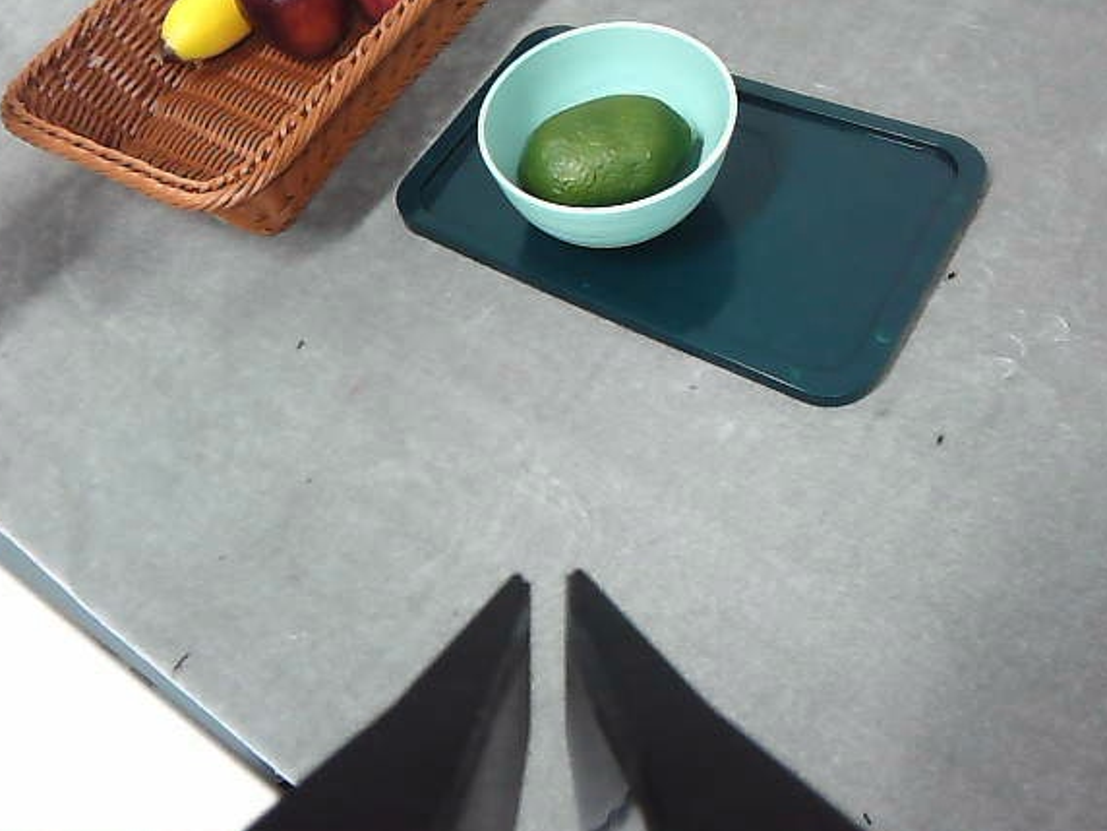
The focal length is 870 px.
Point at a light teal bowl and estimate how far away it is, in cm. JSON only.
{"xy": [703, 88], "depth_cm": 41.0}
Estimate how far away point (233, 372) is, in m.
0.438
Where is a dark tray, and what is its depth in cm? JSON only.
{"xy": [838, 221], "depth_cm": 42.0}
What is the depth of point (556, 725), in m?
0.332
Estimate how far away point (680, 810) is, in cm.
6.9
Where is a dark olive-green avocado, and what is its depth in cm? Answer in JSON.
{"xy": [606, 148], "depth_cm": 39.9}
